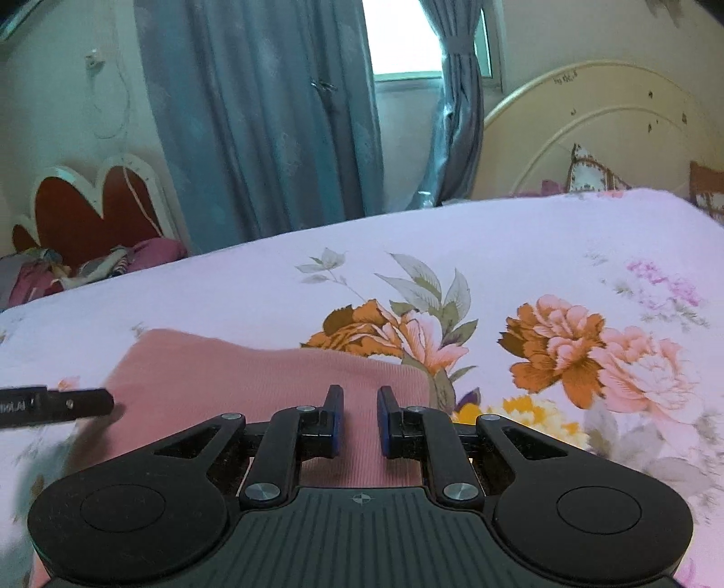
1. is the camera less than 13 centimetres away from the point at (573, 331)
No.
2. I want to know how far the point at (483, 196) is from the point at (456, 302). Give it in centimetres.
107.1
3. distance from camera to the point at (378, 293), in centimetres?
32.1
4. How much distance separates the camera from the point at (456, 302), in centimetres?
29.4
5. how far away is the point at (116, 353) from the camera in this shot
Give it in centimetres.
31.2
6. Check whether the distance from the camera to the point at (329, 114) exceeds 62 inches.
No.
